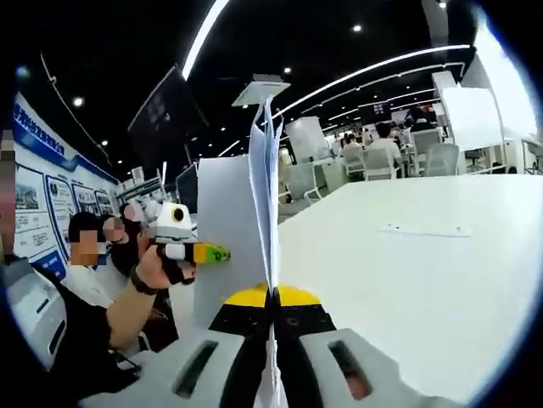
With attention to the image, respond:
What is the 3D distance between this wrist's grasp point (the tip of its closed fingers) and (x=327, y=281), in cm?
25.7

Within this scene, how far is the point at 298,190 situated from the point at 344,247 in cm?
229.0

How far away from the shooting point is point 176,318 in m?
0.341

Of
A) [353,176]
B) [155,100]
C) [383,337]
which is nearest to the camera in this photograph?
[383,337]

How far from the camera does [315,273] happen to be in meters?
0.387

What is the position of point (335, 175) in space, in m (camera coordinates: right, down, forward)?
(1.313, -0.647, 3.503)

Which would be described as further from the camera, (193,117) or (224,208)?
(193,117)

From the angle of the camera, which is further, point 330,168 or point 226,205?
point 330,168

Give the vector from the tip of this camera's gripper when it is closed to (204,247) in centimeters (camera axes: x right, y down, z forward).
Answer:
(-10.1, -0.1, 9.6)

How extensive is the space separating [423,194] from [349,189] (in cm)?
46.1

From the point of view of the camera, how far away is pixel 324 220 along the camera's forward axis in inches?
26.44

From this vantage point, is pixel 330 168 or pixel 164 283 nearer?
pixel 164 283

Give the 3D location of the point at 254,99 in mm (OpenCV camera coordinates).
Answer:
(-363, -2197, 3172)

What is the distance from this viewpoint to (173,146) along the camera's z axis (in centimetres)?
73.8

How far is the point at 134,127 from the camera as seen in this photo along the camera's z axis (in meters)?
0.747

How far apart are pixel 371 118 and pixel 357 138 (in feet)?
4.166

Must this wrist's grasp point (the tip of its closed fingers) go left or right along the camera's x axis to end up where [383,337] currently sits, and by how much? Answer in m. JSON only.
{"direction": "right", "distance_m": 0.147}

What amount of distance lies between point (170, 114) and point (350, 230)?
2.852 feet

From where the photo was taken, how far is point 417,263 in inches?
10.43

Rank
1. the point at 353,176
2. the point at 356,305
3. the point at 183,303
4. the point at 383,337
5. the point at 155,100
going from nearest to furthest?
the point at 383,337, the point at 356,305, the point at 183,303, the point at 155,100, the point at 353,176

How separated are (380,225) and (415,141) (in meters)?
1.909

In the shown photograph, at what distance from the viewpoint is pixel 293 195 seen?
9.082ft

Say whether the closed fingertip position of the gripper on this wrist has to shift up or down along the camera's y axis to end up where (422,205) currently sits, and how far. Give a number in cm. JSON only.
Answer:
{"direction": "up", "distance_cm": 6.1}

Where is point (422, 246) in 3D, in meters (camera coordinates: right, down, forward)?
(0.346, 0.092, 0.297)

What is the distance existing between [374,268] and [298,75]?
4.094 m

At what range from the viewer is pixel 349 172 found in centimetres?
338.2

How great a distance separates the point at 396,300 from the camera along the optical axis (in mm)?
216
